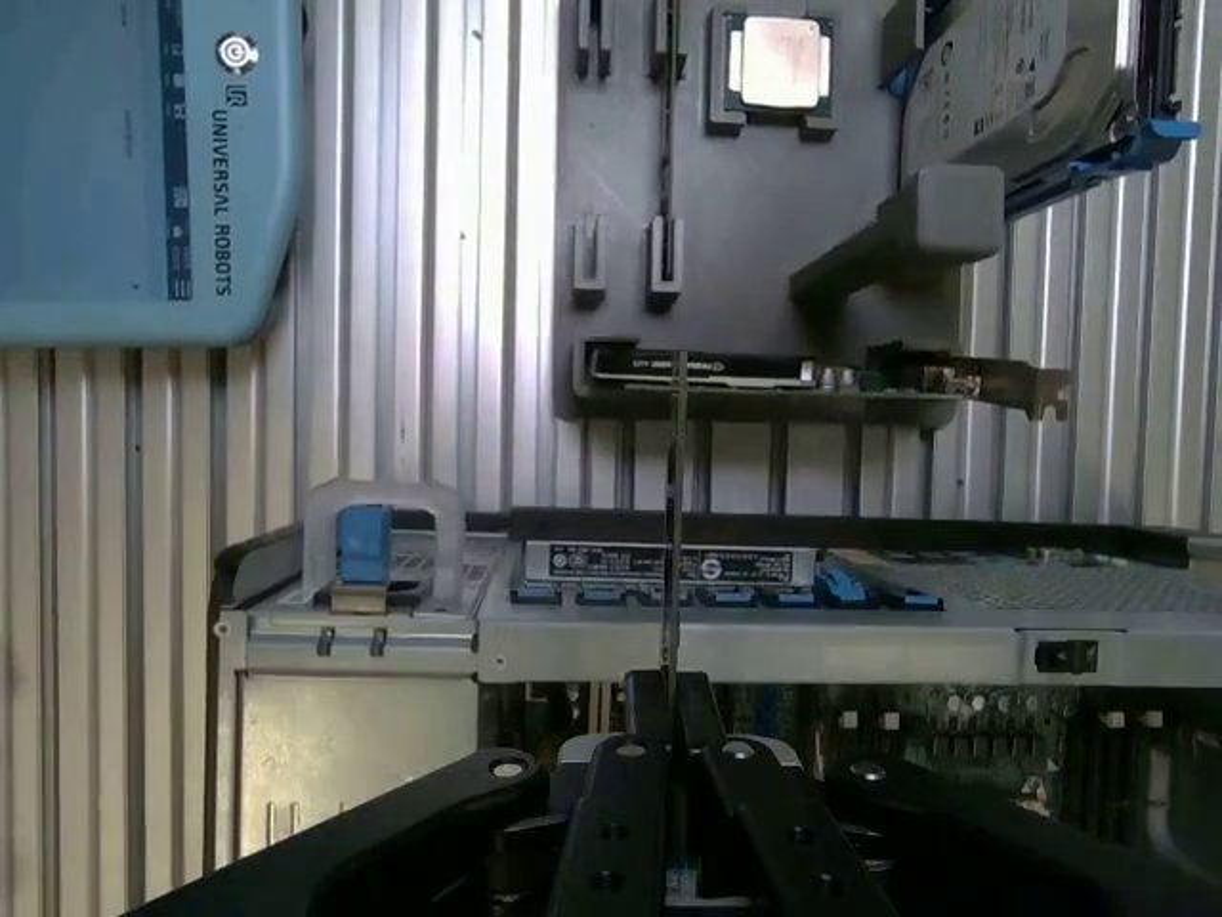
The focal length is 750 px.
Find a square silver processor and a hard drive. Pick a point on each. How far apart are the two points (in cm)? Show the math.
Square silver processor: pixel (778, 56), depth ≈ 35.8 cm
Hard drive: pixel (1045, 90), depth ≈ 26.9 cm
Offset across the image ≈ 9.8 cm
Depth offset = 35.8 − 26.9 = 8.9 cm
Straight-line distance = √(offset across the image² + depth offset²) = √(9.8² + 8.9²) = 13.2 cm
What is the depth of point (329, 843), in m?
0.082
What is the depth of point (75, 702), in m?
0.363
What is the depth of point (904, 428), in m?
0.394
